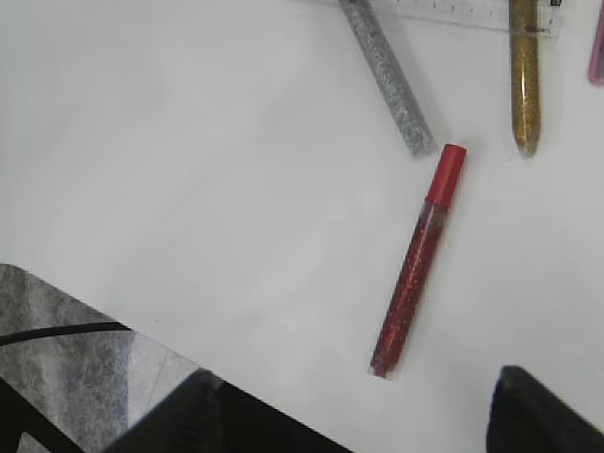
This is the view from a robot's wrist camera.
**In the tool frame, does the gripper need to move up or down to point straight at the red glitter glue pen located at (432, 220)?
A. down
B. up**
A. down

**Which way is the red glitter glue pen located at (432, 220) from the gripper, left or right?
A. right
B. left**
A. right

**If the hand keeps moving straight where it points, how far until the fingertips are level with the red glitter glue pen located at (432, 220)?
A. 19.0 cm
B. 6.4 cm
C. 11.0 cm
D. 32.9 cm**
A. 19.0 cm

